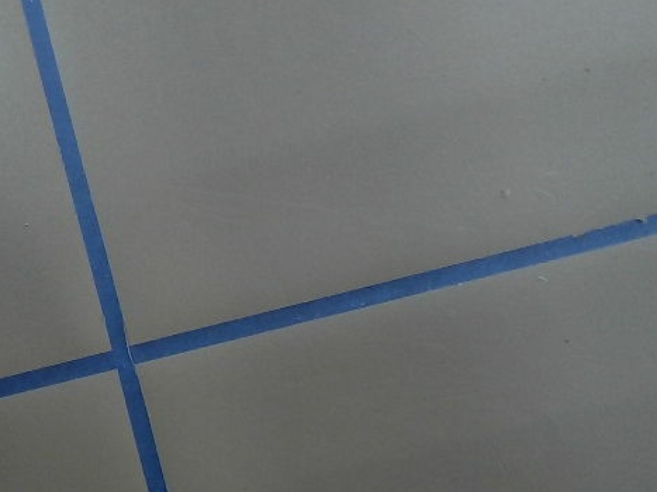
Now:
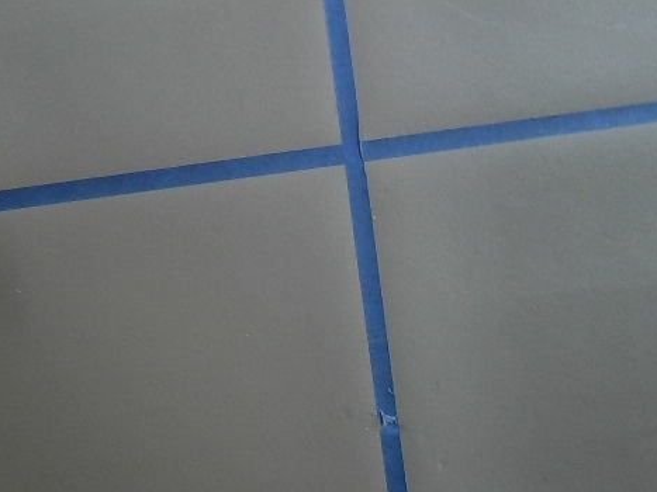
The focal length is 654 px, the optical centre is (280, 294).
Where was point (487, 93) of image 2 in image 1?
[242, 288]
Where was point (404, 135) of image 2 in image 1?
[169, 336]
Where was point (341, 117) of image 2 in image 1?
[108, 326]
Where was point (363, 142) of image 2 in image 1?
[131, 347]
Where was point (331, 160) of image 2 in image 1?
[104, 367]
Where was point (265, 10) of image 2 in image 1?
[27, 236]
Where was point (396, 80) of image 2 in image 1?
[155, 286]
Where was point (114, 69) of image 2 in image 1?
out of view
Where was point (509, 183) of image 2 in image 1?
[275, 370]
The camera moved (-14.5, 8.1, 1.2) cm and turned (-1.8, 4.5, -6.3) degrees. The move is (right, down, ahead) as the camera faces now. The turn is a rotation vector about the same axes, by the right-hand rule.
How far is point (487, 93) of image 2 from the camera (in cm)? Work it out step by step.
In image 1: (242, 288)
Lens distortion: small
Without the rotation = (242, 288) rotated by (1.8, -4.5, 6.3) degrees = (192, 260)
Shift in x = 192 - 487 = -295 px
Pixels from centre = 192 - 280 = -88 px
Depth = (focal length * move right - pixels from centre * move ahead) / shift = (654 * (-14.5) - (-88) * 1.2) / (-295) = (-9483 - (-105.6)) / (-295) = -9377.4 / (-295) = 31.8 cm
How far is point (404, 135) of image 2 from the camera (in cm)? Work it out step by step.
In image 1: (169, 336)
Lens distortion: small
Without the rotation = (169, 336) rotated by (1.8, -4.5, 6.3) degrees = (113, 300)
Shift in x = 113 - 404 = -291 px
Pixels from centre = 113 - 280 = -167 px
Depth = (focal length * move right - pixels from centre * move ahead) / shift = (654 * (-14.5) - (-167) * 1.2) / (-291) = (-9483 - (-200.4)) / (-291) = -9282.6 / (-291) = 31.9 cm
